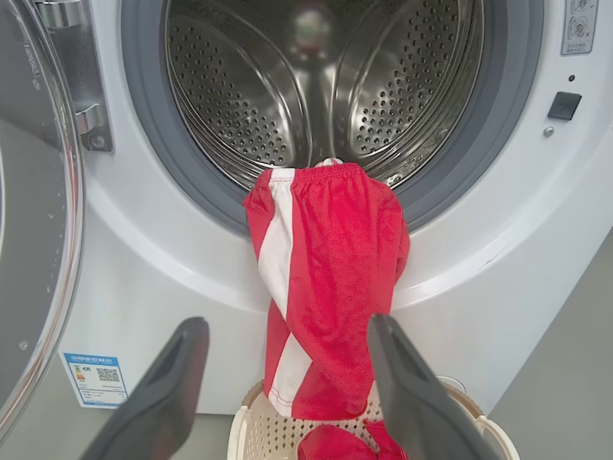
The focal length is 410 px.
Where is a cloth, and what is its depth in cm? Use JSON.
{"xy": [329, 230], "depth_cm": 38.3}
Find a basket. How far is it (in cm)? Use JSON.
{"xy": [266, 434], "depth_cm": 52.1}
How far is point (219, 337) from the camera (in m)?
0.48
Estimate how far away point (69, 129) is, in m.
0.21
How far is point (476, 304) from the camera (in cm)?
44.5
